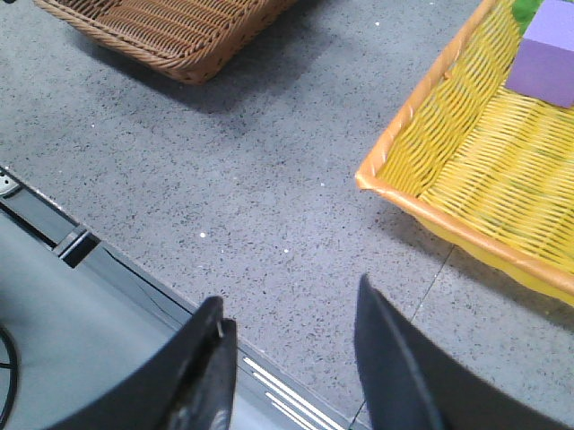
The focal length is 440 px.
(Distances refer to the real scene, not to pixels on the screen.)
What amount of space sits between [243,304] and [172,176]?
145 millimetres

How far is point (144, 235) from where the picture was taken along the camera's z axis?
0.379 m

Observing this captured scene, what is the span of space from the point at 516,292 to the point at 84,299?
1227 mm

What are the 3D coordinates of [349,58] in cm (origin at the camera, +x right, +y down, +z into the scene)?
(7.1, -15.8, 47.9)

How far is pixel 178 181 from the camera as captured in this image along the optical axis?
1.336ft

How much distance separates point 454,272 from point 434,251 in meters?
0.022

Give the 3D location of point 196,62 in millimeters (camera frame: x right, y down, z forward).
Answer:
(-79, -129, 400)

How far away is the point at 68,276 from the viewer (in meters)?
1.326

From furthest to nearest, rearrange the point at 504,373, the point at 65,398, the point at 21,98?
the point at 65,398 → the point at 21,98 → the point at 504,373

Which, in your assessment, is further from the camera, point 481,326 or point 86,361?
point 86,361

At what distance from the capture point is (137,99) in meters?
0.469

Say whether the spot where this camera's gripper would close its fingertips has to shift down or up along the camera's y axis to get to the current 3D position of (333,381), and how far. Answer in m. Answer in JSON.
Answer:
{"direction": "down", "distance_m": 0.089}

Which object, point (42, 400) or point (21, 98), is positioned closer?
point (21, 98)

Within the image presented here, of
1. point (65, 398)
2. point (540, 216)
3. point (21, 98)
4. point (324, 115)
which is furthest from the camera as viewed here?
point (65, 398)

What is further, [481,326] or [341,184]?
[341,184]

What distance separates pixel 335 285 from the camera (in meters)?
0.341

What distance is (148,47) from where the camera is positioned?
41.1 centimetres

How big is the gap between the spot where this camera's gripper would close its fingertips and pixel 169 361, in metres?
0.043

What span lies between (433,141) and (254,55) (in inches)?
9.21

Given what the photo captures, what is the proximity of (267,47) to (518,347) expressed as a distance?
380 millimetres

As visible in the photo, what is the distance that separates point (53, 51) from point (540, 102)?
1.734 feet

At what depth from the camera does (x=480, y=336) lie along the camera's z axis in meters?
0.312

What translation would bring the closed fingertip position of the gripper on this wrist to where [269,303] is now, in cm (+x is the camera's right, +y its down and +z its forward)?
(-1.4, 4.3, 22.1)

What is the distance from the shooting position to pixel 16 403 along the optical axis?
1.144 meters

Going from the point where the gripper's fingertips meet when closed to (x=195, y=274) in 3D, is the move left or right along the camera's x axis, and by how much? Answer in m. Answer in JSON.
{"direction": "left", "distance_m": 0.074}

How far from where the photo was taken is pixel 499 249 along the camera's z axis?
0.874 feet

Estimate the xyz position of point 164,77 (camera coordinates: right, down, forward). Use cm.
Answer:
(-13.1, -13.9, 48.5)
